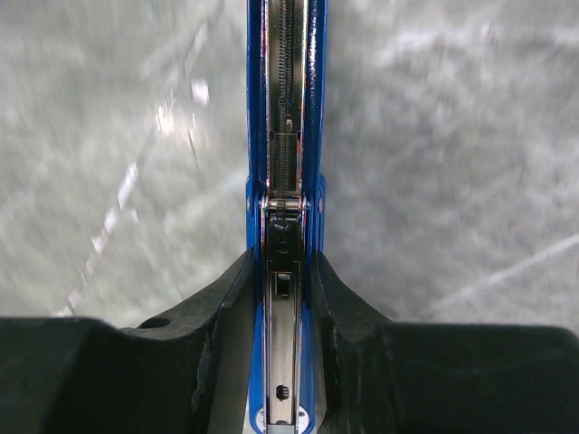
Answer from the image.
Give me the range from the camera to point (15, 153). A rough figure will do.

15 cm

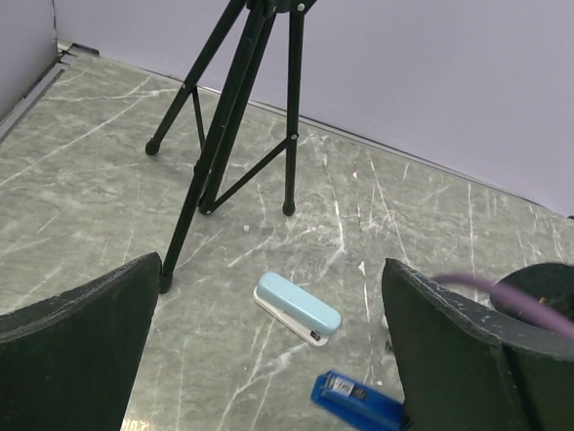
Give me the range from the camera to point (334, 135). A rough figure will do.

74 cm

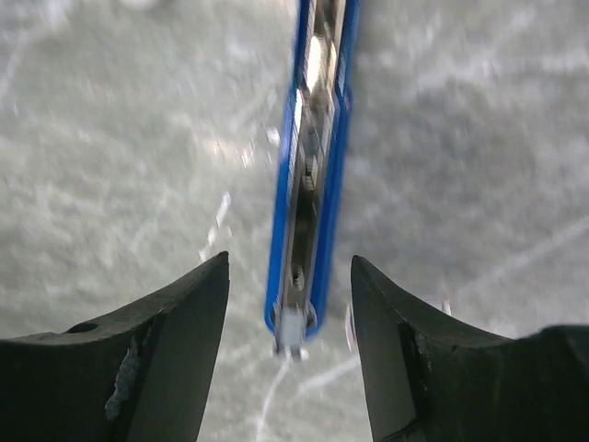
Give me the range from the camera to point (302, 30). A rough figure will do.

15 cm

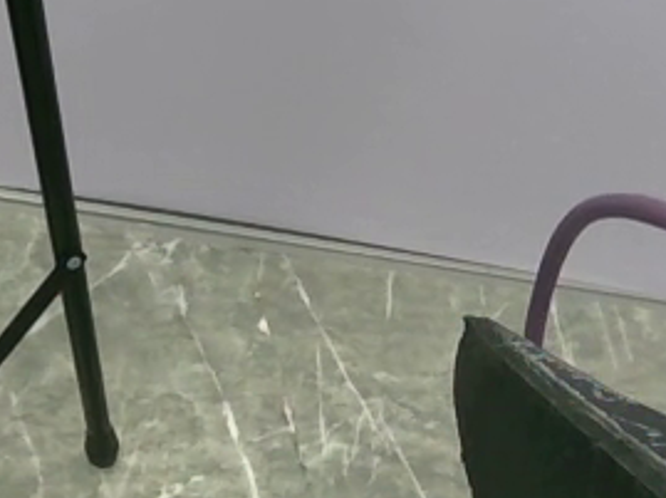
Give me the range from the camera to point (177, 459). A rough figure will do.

55 cm

